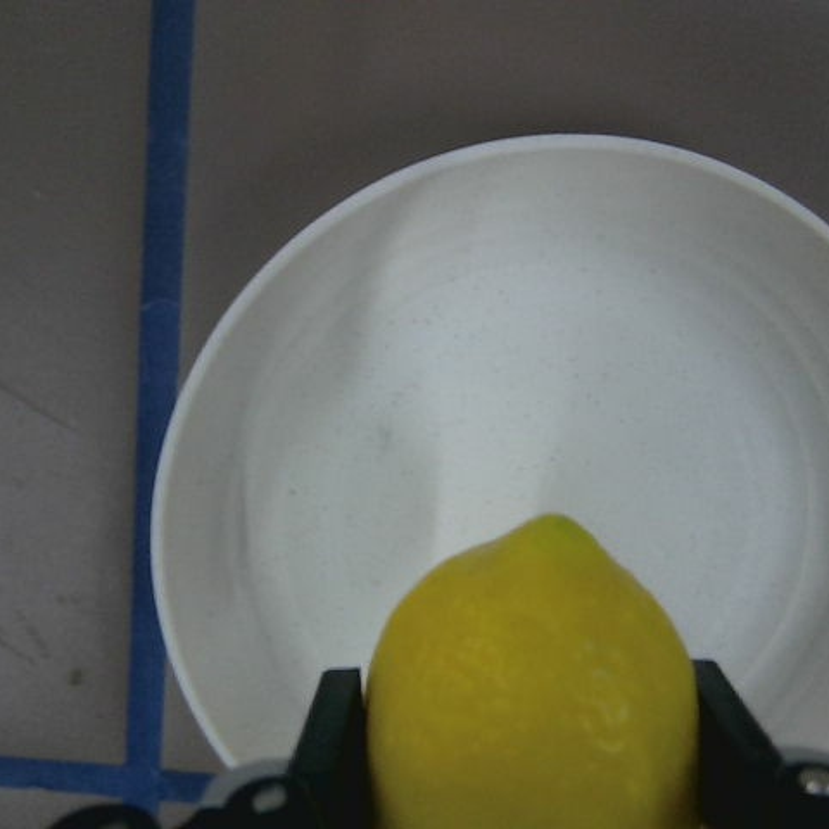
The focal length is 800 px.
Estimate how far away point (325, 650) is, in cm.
21.7
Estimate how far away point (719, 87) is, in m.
0.202
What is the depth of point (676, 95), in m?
0.202
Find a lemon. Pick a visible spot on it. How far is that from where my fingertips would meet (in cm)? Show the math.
Where the fingertips would meet: pixel (516, 703), depth ≈ 16.0 cm
Lemon: pixel (532, 681), depth ≈ 13.1 cm
Ahead = object depth - fingertip depth = 13.1 - 16.0 = -2.9 cm
Right of the fingertips ≈ 0.0 cm
Down from the fingertips ≈ -1.4 cm
Distance = √(ahead² + right² + down²) = √((-2.9)² + 0.0² + (-1.4)²) = 3.2 cm
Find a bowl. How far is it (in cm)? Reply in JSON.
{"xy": [601, 329], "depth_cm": 20.8}
